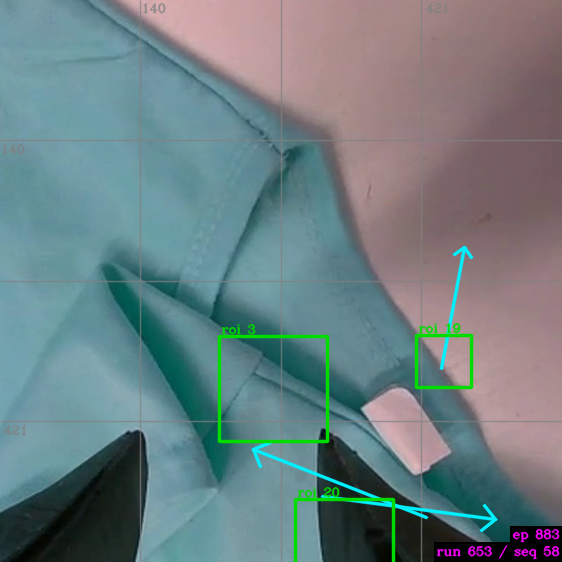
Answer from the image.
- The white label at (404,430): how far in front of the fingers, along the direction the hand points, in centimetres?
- 2.9cm
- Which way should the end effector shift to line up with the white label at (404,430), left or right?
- Right
